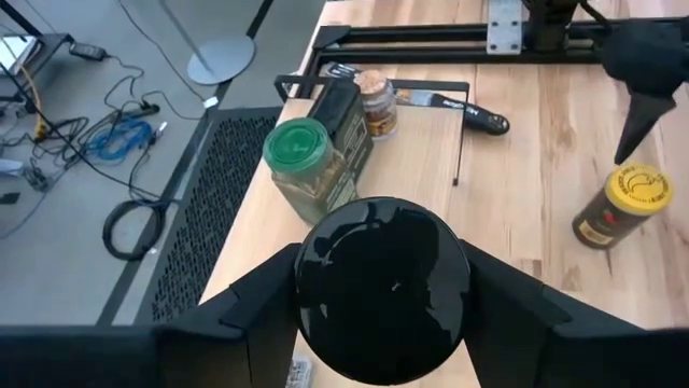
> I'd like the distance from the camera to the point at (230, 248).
0.328 m
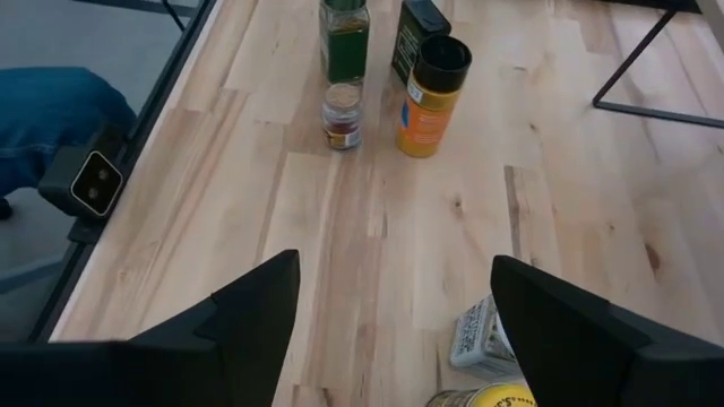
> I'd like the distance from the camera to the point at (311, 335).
0.291 m
